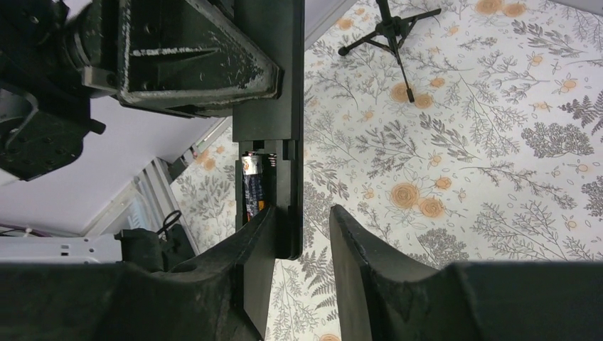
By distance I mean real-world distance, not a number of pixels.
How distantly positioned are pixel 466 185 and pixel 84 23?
1.427 ft

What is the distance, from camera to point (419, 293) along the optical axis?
0.041 meters

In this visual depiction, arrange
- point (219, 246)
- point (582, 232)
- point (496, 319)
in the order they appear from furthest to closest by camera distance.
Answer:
point (582, 232), point (219, 246), point (496, 319)

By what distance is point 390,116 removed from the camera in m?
0.506

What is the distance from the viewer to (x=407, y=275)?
6.7cm

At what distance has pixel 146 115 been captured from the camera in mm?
661

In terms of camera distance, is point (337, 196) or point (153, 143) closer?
point (337, 196)

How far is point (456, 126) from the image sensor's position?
45.2cm

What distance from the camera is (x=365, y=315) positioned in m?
0.060

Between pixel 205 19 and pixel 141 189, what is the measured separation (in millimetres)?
668

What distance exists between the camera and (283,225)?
139mm

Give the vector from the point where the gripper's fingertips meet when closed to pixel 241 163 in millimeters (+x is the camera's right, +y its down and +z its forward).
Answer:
(-30, -24, 2)

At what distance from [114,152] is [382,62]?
0.600 meters

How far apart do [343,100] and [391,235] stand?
259 mm

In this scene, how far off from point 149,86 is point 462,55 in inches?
19.45

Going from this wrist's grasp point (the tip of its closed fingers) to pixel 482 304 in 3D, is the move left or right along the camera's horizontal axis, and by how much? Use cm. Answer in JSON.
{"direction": "right", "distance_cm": 1.9}

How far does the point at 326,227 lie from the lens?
48.1cm

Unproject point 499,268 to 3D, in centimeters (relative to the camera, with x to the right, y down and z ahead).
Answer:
(2.1, 1.0, 3.3)

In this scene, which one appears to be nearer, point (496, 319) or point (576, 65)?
point (496, 319)

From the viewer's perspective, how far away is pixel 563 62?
42.1cm

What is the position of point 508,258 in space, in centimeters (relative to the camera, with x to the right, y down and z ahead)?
(24.4, 10.1, 36.5)

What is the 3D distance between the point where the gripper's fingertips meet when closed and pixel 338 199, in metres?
0.347

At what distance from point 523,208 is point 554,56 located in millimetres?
230

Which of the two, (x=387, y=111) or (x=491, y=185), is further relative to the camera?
(x=387, y=111)

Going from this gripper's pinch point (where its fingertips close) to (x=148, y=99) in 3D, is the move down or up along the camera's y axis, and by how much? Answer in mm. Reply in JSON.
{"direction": "up", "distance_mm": 55}

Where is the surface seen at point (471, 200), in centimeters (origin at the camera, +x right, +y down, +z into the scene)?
(22.1, 3.5, 40.6)

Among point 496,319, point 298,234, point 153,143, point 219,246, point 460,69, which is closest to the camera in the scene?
point 496,319
